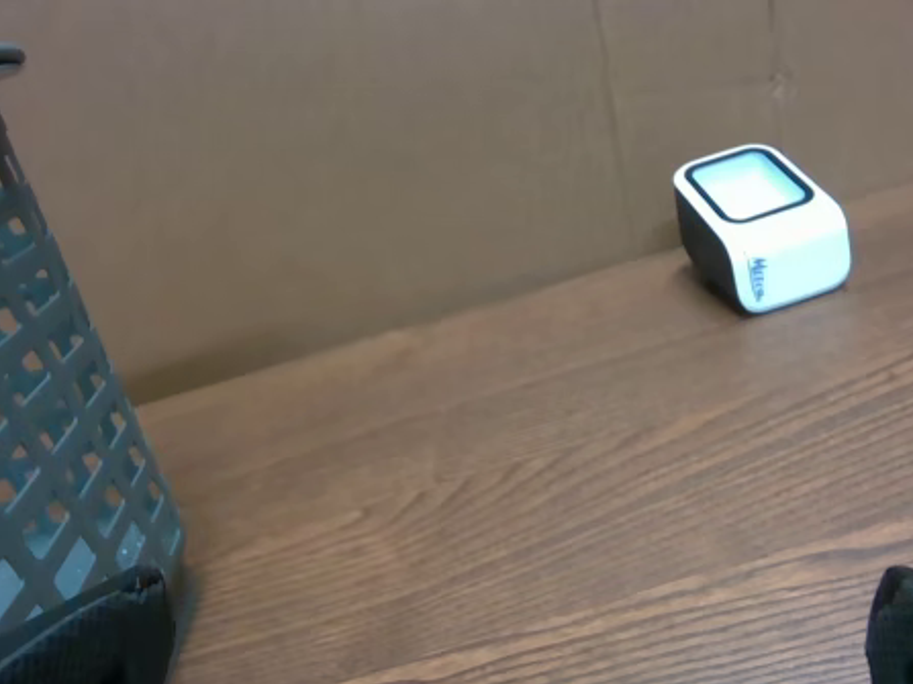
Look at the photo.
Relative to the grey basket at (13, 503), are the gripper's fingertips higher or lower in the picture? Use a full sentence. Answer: The gripper's fingertips are lower in the picture.
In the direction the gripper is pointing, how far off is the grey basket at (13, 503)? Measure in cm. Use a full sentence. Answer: In the pointing direction, the distance still to close between the jaws and the grey basket at (13, 503) is 12.2 cm.
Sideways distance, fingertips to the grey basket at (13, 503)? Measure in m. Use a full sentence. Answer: Measured left/right from the fingertips, the grey basket at (13, 503) sits 0.180 m left.
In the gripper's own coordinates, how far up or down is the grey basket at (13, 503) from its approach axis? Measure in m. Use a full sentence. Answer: The gripper's vertical error to the grey basket at (13, 503), expressed in its own frame, is 0.076 m down.
